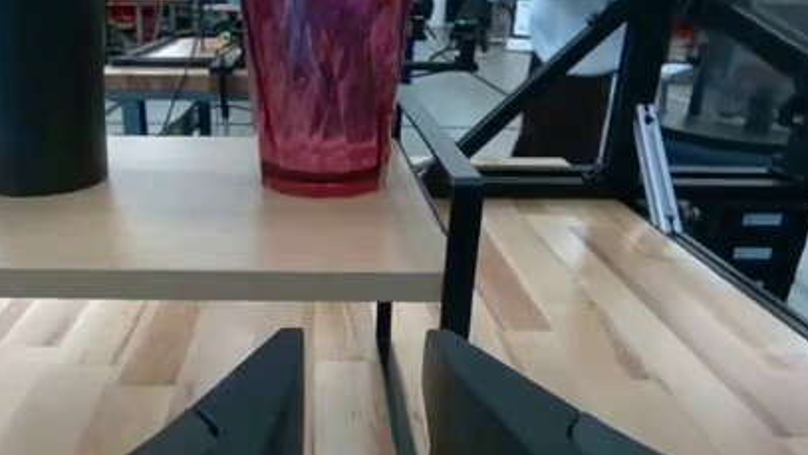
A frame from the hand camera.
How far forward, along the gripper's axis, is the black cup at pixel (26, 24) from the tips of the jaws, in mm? 176 mm ahead.
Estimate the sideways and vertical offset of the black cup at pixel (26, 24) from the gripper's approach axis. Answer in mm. It's 127 mm to the left and 53 mm up.
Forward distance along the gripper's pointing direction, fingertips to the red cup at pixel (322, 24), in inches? Around 7.0 in forward.
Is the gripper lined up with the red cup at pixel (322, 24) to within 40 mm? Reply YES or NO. NO
